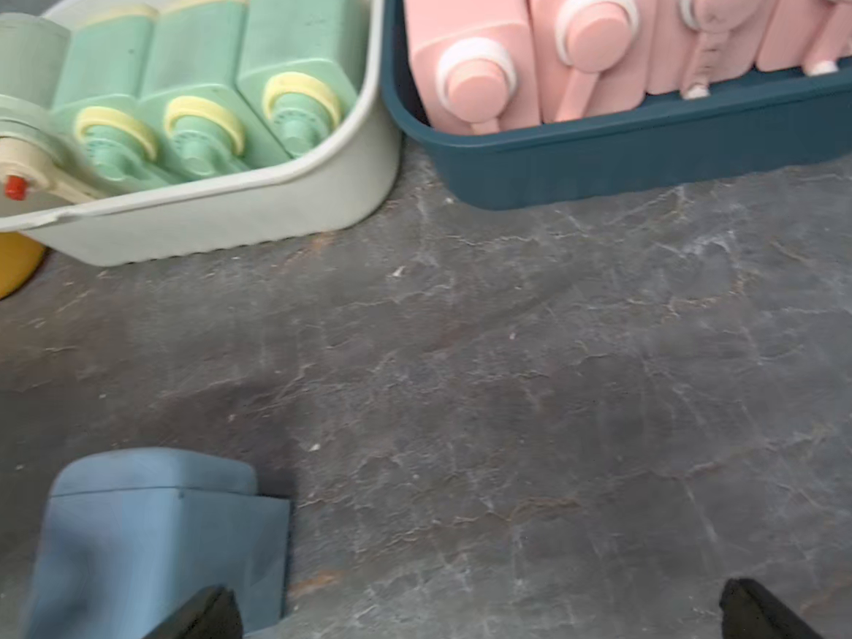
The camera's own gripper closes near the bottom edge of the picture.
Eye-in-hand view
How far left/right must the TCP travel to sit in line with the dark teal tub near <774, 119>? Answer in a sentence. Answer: The lateral offset of the dark teal tub from the gripper fingertips is 11.9 cm to the right.
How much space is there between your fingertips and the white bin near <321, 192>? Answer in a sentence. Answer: The separation between the fingertips and the white bin near <321, 192> measures 20.6 cm.
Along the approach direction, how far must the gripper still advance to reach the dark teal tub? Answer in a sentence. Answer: The forward distance from the fingertips along the tool axis to the dark teal tub is 15.2 cm.
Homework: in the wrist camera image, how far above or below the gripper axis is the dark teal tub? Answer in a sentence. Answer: In the eye-in-hand camera, the up/down gap between the gripper's aim and the dark teal tub is 7.6 cm up.
